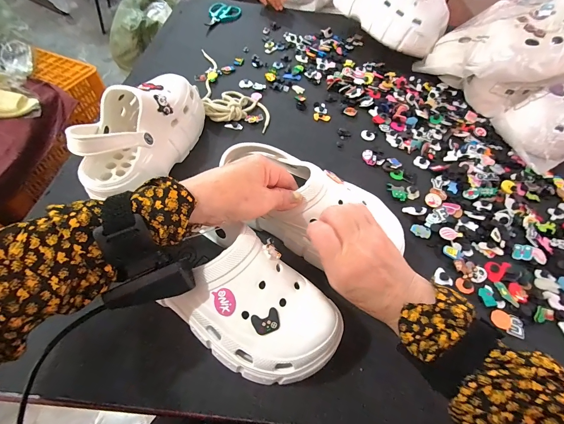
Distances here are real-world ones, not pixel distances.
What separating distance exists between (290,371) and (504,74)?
23.43 inches

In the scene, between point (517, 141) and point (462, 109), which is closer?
point (517, 141)

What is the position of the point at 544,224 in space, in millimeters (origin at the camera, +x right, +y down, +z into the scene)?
(408, 20, 446)

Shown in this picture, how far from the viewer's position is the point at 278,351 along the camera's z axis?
0.845 feet

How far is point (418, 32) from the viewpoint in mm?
611

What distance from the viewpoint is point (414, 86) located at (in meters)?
0.642

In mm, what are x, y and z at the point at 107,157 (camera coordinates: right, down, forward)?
(-247, -77, 406)

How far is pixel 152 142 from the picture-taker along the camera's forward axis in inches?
15.71

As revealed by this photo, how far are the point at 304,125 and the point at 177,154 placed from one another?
24.7 cm

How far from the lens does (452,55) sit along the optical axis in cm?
59.3

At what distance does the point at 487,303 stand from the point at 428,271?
74 millimetres

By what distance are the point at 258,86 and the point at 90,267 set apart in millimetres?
509

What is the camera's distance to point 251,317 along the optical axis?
262mm

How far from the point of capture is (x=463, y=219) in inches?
17.32

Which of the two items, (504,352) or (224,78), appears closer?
(504,352)

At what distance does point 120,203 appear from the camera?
0.223 m

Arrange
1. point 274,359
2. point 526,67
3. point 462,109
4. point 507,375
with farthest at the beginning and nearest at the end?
point 462,109, point 526,67, point 274,359, point 507,375

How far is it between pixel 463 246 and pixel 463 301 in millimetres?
197

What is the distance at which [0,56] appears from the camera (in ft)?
3.932

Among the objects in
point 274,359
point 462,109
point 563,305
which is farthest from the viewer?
point 462,109

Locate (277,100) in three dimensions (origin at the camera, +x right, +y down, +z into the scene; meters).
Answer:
(-0.009, -0.231, 0.593)

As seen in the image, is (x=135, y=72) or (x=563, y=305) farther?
(x=135, y=72)

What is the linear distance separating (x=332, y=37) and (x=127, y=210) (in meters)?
0.741
